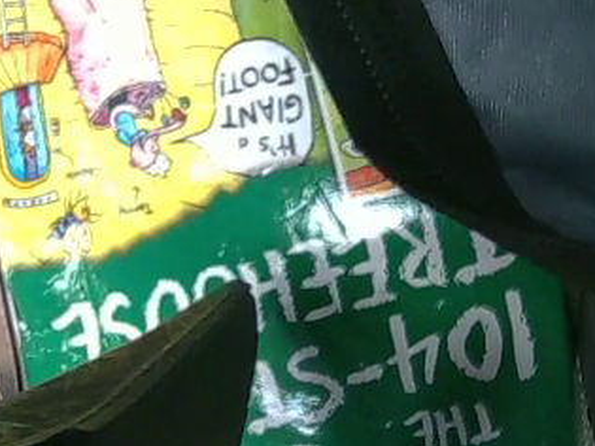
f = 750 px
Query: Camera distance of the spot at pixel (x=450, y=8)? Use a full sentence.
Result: The distance from the camera to the spot at pixel (x=450, y=8) is 0.133 meters.
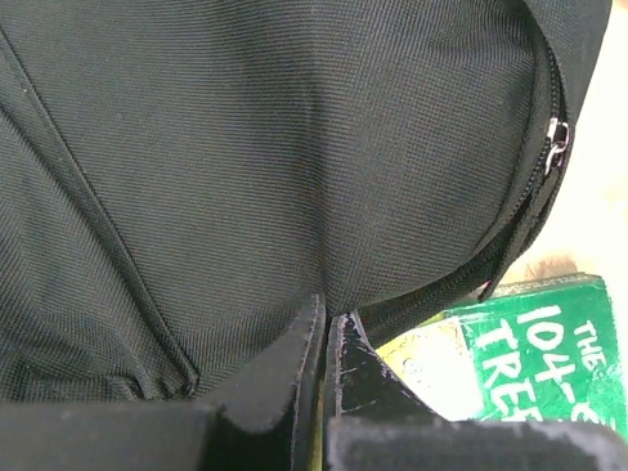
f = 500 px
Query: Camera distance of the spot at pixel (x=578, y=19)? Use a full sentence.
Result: The distance from the camera to the spot at pixel (x=578, y=19) is 0.139 meters.
